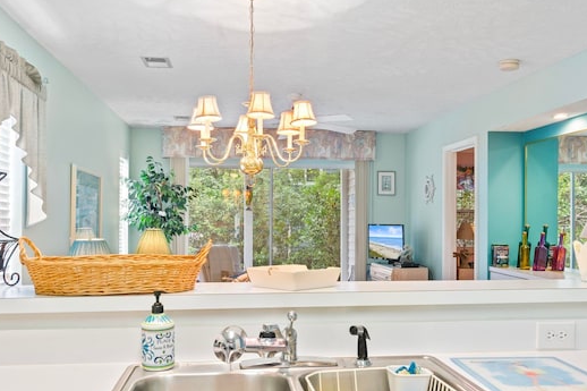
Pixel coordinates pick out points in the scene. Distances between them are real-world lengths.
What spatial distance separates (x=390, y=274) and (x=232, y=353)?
537 centimetres

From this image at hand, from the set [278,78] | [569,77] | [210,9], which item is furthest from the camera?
[278,78]

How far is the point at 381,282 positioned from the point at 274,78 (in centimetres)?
314

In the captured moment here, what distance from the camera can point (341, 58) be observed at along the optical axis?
13.9 feet

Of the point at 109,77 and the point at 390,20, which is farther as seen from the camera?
the point at 109,77

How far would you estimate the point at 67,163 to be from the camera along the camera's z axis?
4.56m

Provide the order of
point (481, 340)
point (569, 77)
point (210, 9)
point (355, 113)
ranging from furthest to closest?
point (355, 113) → point (569, 77) → point (210, 9) → point (481, 340)

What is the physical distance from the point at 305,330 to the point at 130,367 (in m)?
0.50

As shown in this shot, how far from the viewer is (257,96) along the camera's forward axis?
10.6 feet

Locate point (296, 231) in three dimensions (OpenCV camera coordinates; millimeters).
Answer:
(39, 493, 8008)

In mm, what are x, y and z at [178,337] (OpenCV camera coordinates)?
(-334, 412, 1718)

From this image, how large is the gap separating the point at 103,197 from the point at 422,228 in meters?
3.74

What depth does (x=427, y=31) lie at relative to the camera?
361cm

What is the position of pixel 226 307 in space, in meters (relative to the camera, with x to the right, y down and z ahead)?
(-0.19, 0.32, 1.69)

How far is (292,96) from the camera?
5.49m

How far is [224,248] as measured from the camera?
713cm

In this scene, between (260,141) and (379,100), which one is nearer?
(260,141)

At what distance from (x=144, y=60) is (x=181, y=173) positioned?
3345mm

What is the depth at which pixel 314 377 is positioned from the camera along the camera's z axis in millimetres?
1584

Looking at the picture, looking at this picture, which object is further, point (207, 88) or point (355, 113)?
point (355, 113)

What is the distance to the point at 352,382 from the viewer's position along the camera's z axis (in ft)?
5.32

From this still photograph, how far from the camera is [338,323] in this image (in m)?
1.77

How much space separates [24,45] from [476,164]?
12.8 ft
